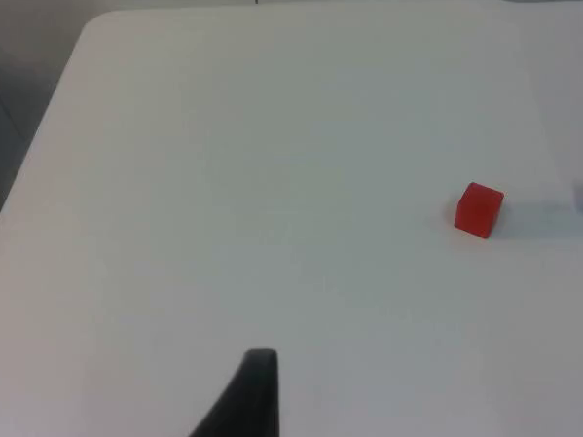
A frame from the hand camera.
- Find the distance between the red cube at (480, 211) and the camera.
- Approx. 477 millimeters
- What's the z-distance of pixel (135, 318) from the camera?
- Approx. 468 millimeters
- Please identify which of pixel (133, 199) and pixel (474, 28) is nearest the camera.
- Pixel (133, 199)
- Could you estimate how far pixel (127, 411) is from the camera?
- Approx. 419 millimeters
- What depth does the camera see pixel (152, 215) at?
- Approx. 537 millimeters
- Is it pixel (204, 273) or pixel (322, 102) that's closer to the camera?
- Pixel (204, 273)
